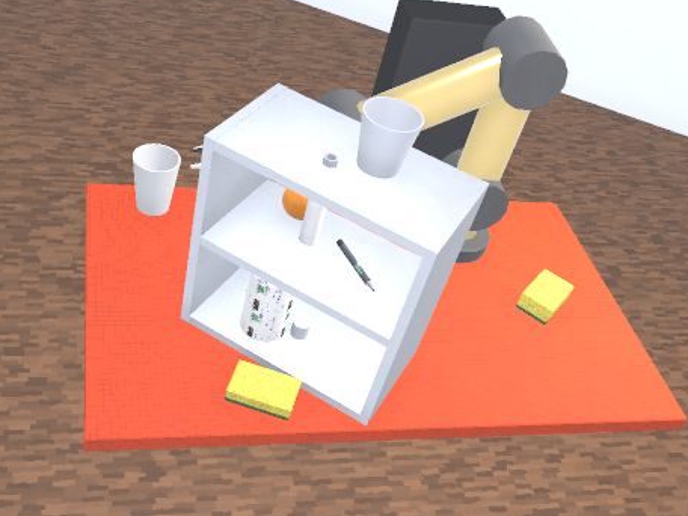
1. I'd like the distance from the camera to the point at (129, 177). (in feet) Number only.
9.3
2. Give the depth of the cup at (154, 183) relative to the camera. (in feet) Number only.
4.5
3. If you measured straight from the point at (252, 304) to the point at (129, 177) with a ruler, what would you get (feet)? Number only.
5.8
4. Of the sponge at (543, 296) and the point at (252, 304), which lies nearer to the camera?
point at (252, 304)
